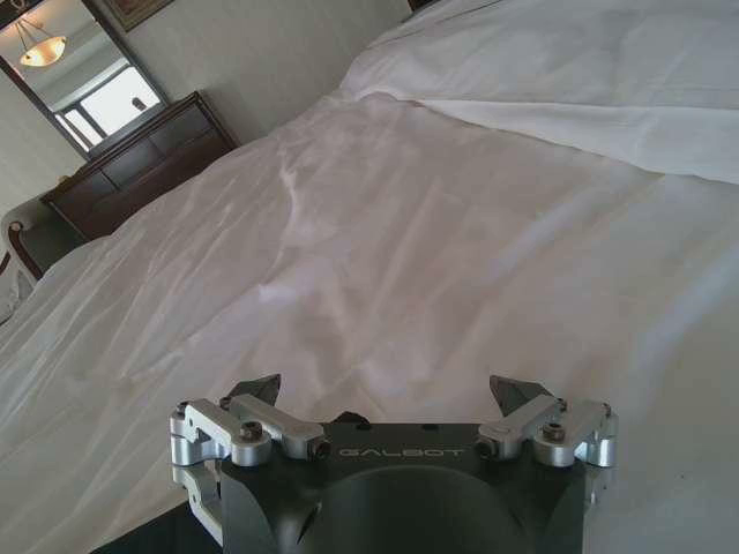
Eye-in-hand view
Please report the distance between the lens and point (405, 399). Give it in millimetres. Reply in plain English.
Somewhere near 247 mm.
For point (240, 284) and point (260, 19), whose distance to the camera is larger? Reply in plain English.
That's point (260, 19).
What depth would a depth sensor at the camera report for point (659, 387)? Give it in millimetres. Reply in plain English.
Its depth is about 176 mm.
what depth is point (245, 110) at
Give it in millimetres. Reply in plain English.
Roughly 3218 mm from the viewpoint.
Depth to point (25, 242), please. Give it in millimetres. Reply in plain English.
Depth: 2567 mm.
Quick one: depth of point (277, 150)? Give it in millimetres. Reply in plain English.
1086 mm from the camera.
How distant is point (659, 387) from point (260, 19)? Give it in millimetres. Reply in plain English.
Looks like 3465 mm.
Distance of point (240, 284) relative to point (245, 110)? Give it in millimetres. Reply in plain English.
Around 3066 mm.
